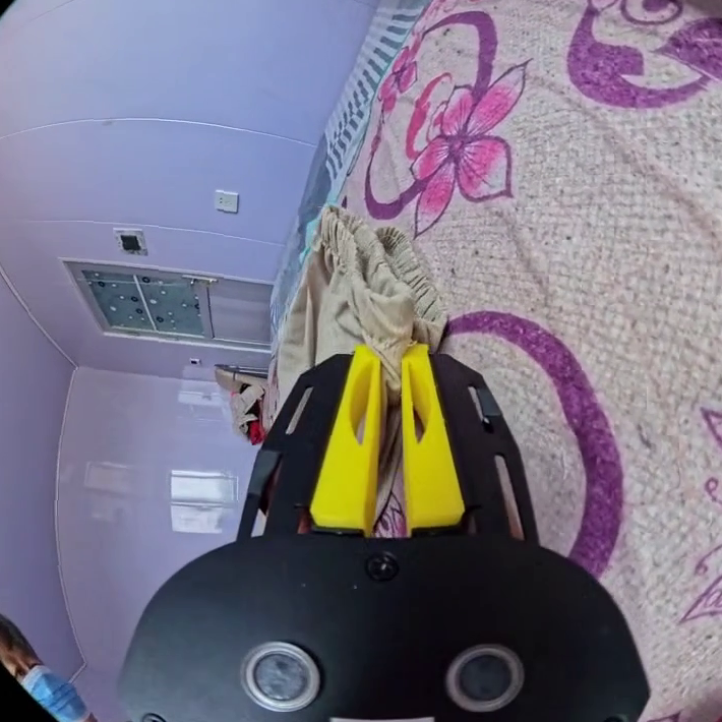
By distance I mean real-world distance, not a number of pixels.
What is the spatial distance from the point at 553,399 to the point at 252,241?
129.8cm

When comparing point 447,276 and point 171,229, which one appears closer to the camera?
point 447,276

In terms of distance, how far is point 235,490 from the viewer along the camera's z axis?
2206mm

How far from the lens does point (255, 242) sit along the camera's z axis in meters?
1.148

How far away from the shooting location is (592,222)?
0.241ft

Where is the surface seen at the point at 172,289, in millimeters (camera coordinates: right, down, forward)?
(-1051, -378, 1376)

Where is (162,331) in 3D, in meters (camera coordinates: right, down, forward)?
(-1.391, -0.191, 1.739)

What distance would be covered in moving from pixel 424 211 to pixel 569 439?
167 mm

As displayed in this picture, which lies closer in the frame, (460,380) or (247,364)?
(460,380)

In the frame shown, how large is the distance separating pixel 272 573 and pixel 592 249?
0.427 ft

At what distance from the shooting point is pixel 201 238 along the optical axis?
3.567 ft

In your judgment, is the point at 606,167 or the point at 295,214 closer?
the point at 606,167

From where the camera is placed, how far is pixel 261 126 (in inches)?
27.36

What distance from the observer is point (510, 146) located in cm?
10.5

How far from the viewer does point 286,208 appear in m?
1.008

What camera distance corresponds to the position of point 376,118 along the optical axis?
29.3 cm

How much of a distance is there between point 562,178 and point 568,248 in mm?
31
